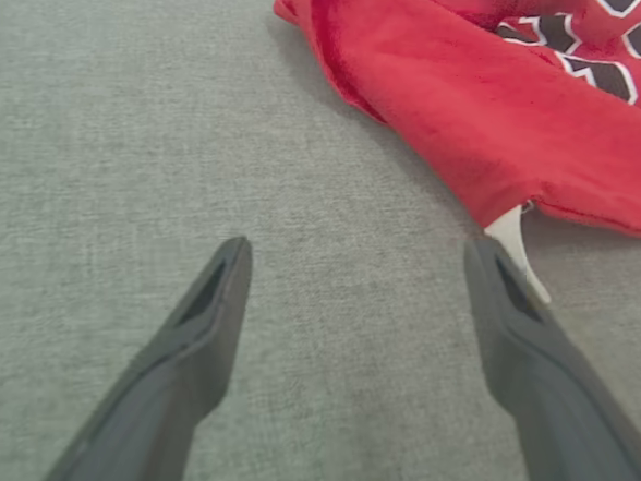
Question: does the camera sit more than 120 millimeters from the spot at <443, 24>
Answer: Yes.

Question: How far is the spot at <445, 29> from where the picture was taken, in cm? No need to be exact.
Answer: Roughly 21 centimeters.

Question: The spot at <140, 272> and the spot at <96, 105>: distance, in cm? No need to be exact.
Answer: Roughly 8 centimeters.

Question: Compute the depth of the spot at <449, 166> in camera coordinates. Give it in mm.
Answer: Roughly 191 millimeters.

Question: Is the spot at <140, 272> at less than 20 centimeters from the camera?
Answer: Yes.

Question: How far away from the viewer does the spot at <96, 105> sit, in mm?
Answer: Roughly 197 millimeters.

